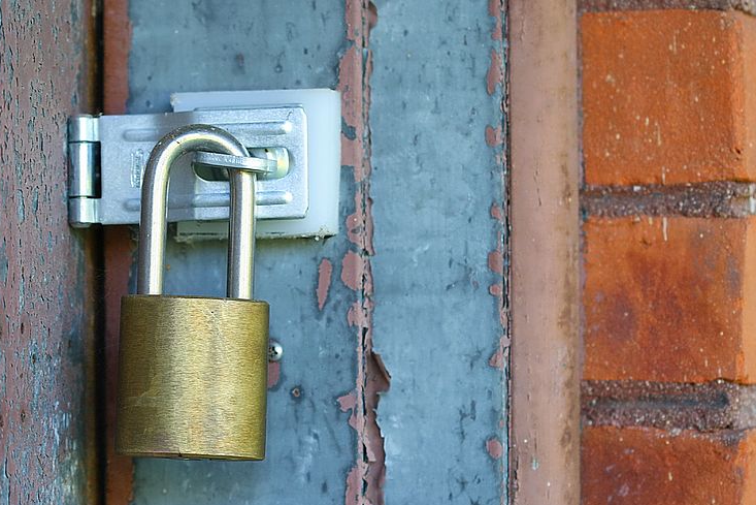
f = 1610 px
How much distance separates the camera from pixel (x=276, y=154)?

0.568 m

Give the depth of the brass padlock relative to the camera.

0.532 m

Does the brick seen at (x=723, y=297) lie beyond 0.32 m of the camera? (Y/N)

Y

Compute the depth of the metal plate in camera coordinates.

0.570 m

Guess how far the padlock shackle is from the lens.

0.547 m

I'm checking: pixel (x=606, y=423) further than 0.99 m from the camera? (Y/N)

N

